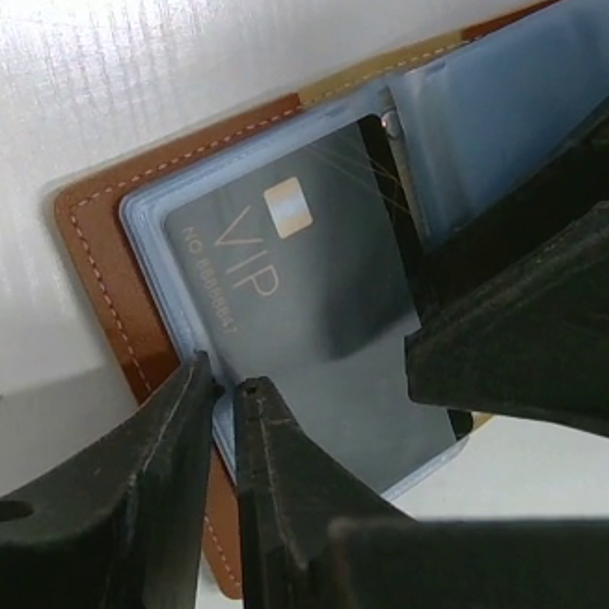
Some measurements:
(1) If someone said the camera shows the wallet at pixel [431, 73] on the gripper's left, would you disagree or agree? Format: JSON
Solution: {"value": "disagree"}
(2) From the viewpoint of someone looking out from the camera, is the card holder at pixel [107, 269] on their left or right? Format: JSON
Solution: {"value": "left"}
